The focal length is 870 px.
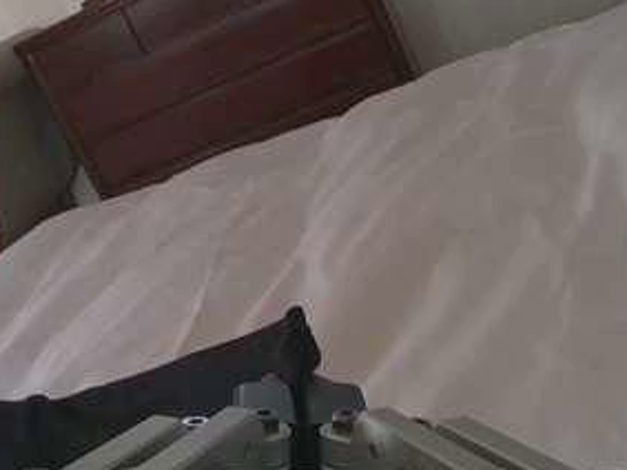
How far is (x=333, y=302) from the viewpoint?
2.356 ft

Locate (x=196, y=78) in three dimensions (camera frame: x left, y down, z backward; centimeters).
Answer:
(38.2, -50.7, -278.0)

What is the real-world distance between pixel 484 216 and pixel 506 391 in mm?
246

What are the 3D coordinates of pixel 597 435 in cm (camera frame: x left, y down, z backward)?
(-14.4, 10.2, -45.8)

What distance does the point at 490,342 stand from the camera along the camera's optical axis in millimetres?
574

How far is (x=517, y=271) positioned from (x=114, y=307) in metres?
0.444

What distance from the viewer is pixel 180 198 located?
1160mm

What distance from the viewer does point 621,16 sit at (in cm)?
112.2

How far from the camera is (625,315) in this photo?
541 mm

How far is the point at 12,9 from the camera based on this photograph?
3.221 m

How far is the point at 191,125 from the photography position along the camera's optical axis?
112.01 inches

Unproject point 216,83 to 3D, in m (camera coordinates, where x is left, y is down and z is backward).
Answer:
(0.317, -0.492, -2.779)

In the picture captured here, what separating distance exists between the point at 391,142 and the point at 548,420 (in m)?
0.557

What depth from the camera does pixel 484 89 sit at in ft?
3.499

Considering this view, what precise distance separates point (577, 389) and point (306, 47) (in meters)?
2.324

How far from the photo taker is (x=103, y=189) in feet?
9.706

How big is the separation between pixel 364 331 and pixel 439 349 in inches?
3.21
